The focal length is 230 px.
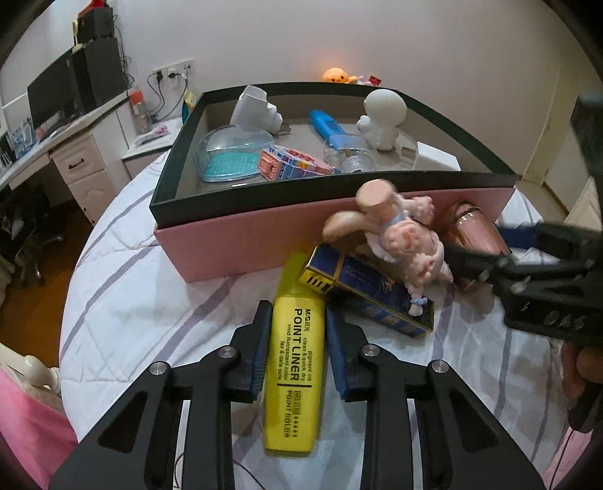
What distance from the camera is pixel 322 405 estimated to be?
0.089 metres

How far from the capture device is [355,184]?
0.345 ft

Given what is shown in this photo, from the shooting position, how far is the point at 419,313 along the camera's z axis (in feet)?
0.336

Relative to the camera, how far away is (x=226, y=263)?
0.125m

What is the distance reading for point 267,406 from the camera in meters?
0.082

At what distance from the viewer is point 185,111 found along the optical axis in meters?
0.922

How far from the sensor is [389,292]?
10.7 cm

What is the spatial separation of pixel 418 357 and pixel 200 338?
11.6cm

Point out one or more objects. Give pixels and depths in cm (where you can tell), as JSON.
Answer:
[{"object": "blue tube", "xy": [328, 128], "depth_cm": 23.3}, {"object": "desk", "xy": [57, 151]}, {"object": "building-block toy", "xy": [290, 166], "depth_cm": 13.9}, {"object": "blue box", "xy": [362, 290], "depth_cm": 10.3}, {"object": "yellow highlighter", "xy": [296, 354], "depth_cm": 9.5}, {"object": "clear dish", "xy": [230, 155]}]

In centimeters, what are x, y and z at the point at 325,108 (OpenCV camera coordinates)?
(4.0, -19.4, 28.0)

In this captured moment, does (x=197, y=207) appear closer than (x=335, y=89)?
Yes

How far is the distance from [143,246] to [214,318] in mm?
84

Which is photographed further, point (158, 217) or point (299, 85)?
point (299, 85)

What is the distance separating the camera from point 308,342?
9.9cm

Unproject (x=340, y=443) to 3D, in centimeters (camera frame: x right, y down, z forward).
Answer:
(2.0, 8.8, 7.6)

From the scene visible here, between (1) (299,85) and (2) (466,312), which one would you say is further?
(1) (299,85)

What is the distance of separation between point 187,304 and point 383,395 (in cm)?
11.0

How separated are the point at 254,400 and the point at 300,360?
0.033 metres
